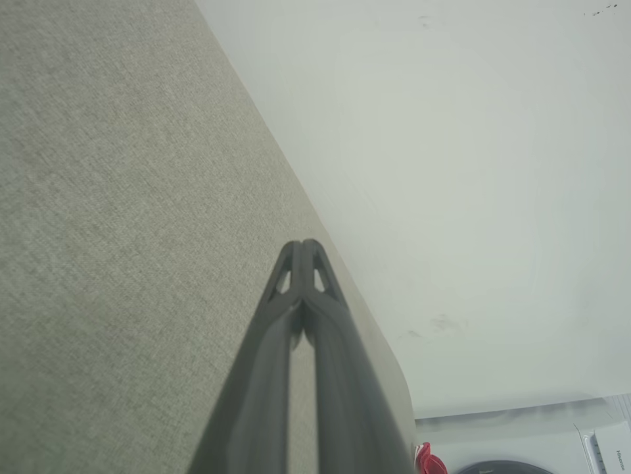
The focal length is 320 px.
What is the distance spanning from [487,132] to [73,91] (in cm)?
61.1

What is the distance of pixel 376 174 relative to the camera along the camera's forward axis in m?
0.645

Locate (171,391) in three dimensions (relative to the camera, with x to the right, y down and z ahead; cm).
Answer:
(-7.9, 8.5, 17.6)

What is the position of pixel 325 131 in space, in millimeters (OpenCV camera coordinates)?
(20, -200, 605)

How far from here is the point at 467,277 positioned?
77.9cm

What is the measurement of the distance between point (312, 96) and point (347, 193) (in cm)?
20.7

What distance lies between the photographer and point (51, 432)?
0.128m

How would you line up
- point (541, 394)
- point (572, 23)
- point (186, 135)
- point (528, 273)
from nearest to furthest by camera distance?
point (186, 135) → point (572, 23) → point (528, 273) → point (541, 394)

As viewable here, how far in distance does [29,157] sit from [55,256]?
0.152 feet

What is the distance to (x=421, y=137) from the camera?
0.590 metres

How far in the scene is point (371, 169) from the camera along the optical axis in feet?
2.102

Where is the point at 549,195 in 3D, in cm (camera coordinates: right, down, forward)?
(47.1, -8.4, 62.6)

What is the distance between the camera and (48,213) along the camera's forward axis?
0.467 ft

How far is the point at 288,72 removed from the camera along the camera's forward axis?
1.805ft

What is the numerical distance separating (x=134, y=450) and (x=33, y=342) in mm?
71

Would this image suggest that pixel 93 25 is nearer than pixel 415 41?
Yes

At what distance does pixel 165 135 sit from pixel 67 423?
6.80 inches

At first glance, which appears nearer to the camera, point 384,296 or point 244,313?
point 244,313

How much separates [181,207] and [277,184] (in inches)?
6.09

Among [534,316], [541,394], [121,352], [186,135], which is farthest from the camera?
[541,394]

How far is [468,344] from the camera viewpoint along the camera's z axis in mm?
928

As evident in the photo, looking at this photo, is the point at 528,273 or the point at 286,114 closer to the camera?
the point at 286,114

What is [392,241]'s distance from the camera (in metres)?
0.742
